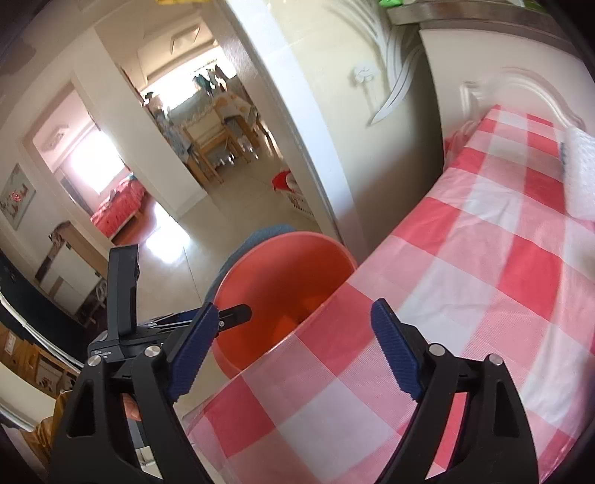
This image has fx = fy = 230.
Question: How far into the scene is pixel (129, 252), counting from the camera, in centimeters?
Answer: about 16.4 centimeters

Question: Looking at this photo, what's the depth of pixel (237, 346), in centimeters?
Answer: about 30.2 centimeters

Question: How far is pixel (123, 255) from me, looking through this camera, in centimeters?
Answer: about 16.0 centimeters

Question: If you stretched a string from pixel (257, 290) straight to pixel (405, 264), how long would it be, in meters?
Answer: about 0.274 meters

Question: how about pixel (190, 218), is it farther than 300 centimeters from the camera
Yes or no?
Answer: no

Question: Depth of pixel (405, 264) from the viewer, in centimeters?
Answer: about 15.9 centimeters

